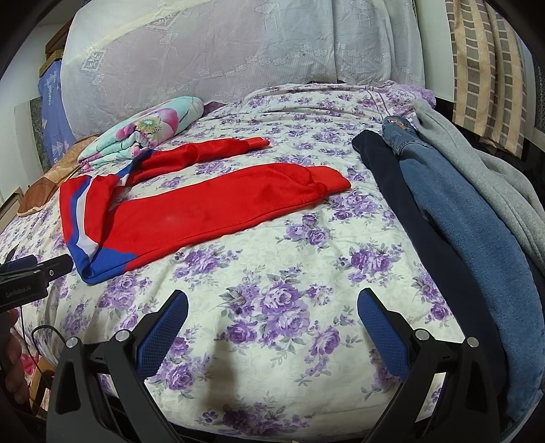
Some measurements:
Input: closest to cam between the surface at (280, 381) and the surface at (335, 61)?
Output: The surface at (280, 381)
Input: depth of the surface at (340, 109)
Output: About 60.4 cm
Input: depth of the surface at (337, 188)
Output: About 25.9 cm
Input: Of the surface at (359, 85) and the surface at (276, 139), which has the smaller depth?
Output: The surface at (276, 139)
